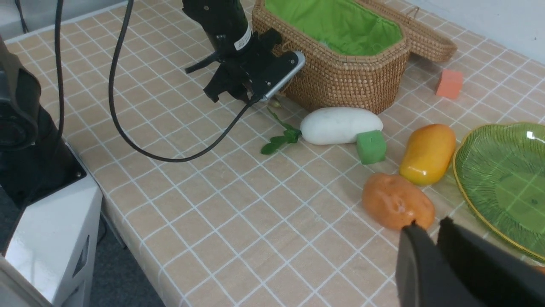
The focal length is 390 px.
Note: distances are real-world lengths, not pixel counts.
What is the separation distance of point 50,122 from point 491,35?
2.765 feet

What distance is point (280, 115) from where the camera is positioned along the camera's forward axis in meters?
0.65

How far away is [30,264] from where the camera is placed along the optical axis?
487 mm

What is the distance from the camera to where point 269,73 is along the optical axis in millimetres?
527

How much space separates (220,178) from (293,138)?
12.9 cm

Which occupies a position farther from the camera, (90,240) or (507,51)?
(507,51)

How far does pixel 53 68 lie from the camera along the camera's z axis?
72.3 centimetres

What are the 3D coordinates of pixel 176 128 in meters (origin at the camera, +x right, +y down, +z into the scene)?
(-0.170, -0.053, 0.629)

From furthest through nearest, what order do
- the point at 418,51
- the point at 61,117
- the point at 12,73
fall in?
the point at 418,51 → the point at 61,117 → the point at 12,73

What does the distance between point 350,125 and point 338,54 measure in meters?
0.10

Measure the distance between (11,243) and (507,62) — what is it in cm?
90.6

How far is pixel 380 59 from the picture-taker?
0.55 metres

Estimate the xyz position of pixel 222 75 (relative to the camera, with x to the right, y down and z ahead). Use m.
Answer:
(-0.086, -0.125, 0.572)

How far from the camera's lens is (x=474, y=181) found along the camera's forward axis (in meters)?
0.57

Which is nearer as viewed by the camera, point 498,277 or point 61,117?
point 498,277

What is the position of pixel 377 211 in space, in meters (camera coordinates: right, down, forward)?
(0.124, 0.065, 0.493)

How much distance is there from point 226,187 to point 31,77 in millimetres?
282

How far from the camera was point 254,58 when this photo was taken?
21.14 inches

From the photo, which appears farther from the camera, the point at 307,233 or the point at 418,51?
the point at 418,51

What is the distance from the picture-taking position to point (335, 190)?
55.4 centimetres

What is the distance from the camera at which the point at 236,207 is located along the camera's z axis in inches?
20.89

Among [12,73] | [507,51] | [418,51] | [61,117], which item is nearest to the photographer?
[12,73]

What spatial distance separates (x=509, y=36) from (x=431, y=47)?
0.26 metres
